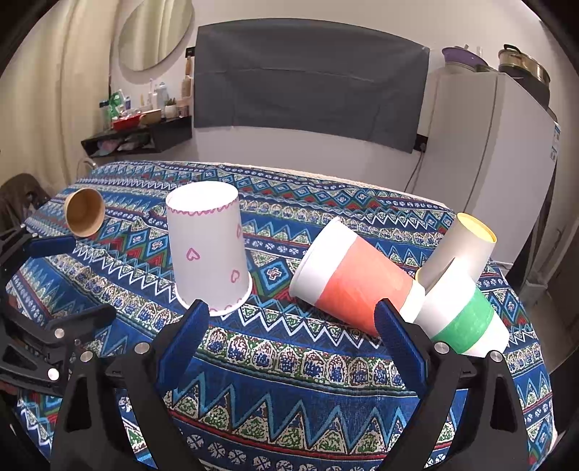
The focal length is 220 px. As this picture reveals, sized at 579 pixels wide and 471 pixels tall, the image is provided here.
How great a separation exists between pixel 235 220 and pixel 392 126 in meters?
1.069

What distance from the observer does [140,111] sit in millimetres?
901

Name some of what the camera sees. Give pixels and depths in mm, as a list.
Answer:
- grey covered panel (308, 83): 842 mm
- red-banded cup (353, 275): 143 mm
- green-banded cup (463, 315): 118 mm

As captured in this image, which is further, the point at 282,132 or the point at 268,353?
the point at 282,132

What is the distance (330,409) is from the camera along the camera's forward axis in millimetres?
116

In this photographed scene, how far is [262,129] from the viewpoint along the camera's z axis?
39.54 inches

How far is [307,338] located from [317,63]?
108.9cm

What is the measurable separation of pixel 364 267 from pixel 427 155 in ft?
3.565

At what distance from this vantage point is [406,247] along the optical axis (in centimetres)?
27.7

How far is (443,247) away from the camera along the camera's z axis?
0.185 m

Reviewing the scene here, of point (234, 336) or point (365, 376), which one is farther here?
point (234, 336)

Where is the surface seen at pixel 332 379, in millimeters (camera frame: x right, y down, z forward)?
(32, 99, 135)

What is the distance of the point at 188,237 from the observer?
135 millimetres

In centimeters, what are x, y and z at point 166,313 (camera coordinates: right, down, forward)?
(-10.6, 6.2, 16.4)

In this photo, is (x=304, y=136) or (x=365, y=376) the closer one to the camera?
(x=365, y=376)

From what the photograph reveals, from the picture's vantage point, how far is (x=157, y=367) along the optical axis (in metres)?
0.059

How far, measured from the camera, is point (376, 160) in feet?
3.322

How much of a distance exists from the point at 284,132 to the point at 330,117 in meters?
0.238
